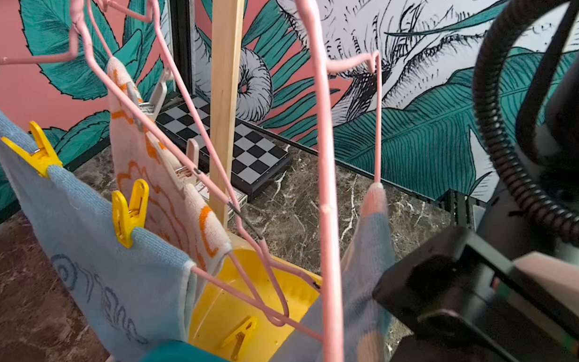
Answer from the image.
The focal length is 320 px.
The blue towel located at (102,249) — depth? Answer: 29.6 cm
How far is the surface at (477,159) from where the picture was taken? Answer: 70.0 cm
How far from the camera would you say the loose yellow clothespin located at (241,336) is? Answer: 43.9 cm
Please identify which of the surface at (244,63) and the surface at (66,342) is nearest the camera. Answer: the surface at (66,342)
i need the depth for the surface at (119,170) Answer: 39.8 cm
